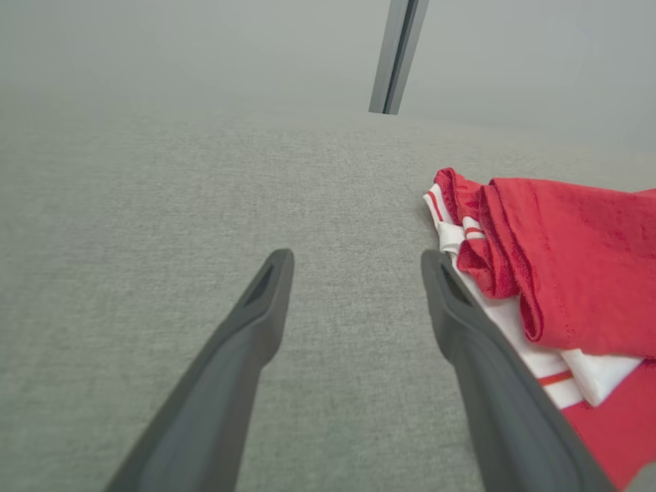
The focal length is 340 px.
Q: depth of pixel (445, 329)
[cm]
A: 8.0 cm
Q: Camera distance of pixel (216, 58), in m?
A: 0.583 m
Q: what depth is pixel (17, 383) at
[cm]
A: 13.4 cm
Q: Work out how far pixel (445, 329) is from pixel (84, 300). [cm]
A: 15.5 cm
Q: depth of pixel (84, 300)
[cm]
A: 15.9 cm
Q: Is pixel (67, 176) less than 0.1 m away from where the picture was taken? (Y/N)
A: N
